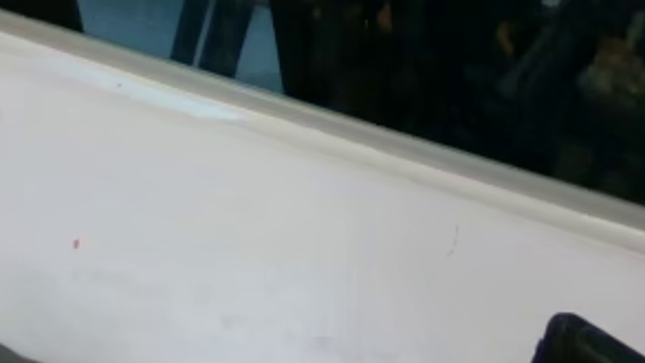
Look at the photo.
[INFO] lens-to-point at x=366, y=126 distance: 0.699m
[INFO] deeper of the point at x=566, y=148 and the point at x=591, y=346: the point at x=566, y=148
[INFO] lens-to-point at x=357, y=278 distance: 0.731m
